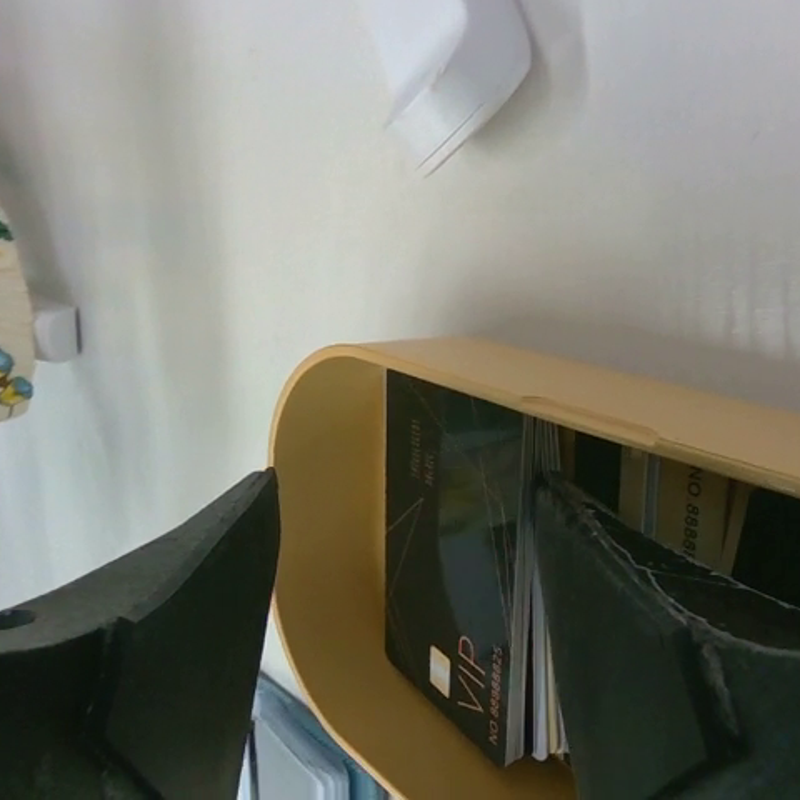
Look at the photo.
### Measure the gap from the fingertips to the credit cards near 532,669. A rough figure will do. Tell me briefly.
My estimate: 5 cm.

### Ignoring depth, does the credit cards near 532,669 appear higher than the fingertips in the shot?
No.

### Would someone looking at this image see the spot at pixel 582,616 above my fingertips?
No.

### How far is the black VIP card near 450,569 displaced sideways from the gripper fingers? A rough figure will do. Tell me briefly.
1 cm to the right, roughly.

